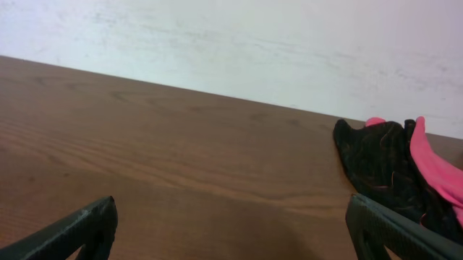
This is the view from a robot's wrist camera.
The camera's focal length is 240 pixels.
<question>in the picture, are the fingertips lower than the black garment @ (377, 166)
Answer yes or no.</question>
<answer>Yes.</answer>
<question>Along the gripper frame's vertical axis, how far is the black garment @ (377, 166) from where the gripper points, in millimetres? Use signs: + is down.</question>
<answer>155</answer>
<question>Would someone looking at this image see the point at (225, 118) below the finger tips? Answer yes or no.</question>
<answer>No.</answer>
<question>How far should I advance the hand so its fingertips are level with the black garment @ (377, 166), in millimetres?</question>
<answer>270</answer>
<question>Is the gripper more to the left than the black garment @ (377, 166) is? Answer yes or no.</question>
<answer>Yes.</answer>
